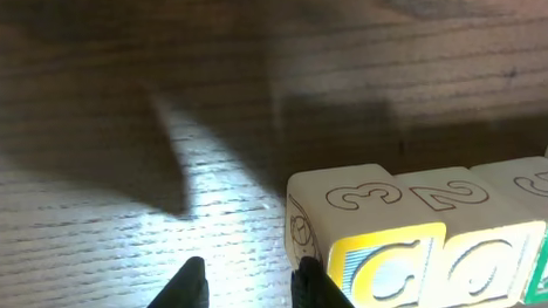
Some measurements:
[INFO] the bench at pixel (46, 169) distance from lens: 90 mm.
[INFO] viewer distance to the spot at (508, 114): 122 mm.
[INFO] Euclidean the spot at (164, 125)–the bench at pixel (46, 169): 31 mm.
